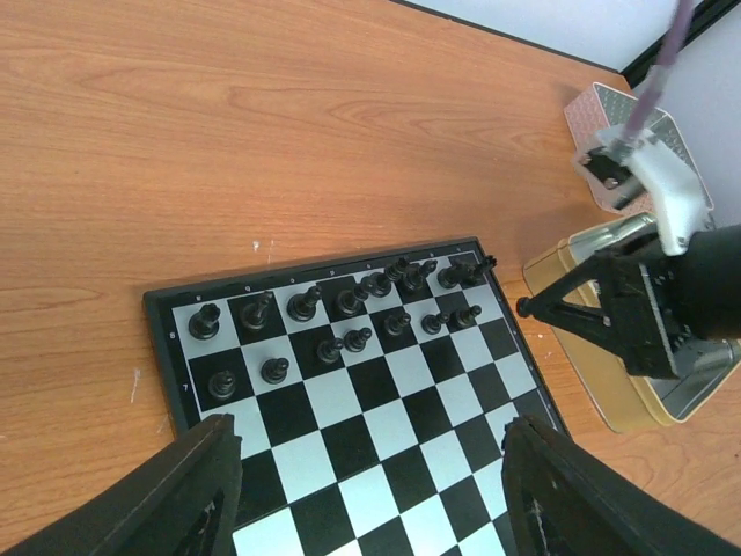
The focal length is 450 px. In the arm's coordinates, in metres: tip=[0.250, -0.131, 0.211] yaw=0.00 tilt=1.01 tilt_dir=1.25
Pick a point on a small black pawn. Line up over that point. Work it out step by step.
Small black pawn: pixel (273, 371)
Where the gripper would land: (214, 495)
Offset right in the picture: about 0.020 m
Offset up in the picture: about 0.067 m
Picture right, in the arm's axes = (cos(yaw), sin(yaw)) = (cos(0.00), sin(0.00)) = (1.000, 0.000)
Picture up, in the arm's axes = (-sin(yaw), cos(yaw)) = (0.000, 1.000)
Move = offset right * picture right + offset up * picture up = 0.020 * (1.000, 0.000) + 0.067 * (0.000, 1.000) = (0.020, 0.067) m
New position = tip + move = (0.250, -0.131) + (0.020, 0.067) = (0.270, -0.064) m
Length of the move = sqrt(0.020^2 + 0.067^2) = 0.070 m
Lined up before moving (within 0.02 m)? 0.070 >= 0.02, so no
